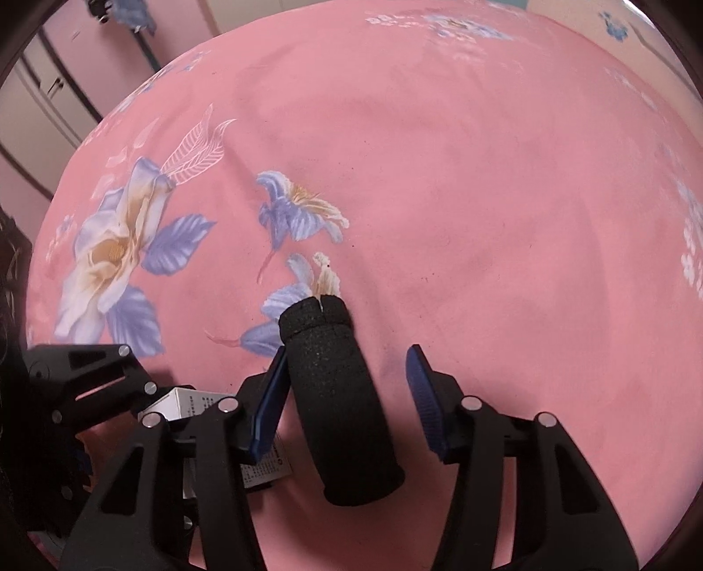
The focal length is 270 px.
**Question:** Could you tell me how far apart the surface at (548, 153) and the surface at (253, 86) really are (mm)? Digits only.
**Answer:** 298

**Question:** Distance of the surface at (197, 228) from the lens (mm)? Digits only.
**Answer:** 155

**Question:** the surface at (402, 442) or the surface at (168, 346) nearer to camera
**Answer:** surface at (402, 442)

